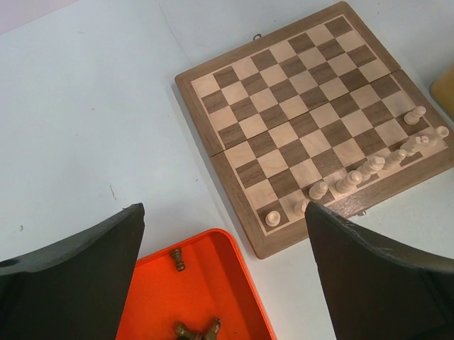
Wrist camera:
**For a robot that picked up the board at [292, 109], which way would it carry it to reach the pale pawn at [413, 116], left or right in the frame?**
Right.

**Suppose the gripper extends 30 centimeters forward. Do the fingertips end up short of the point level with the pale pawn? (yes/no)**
No.

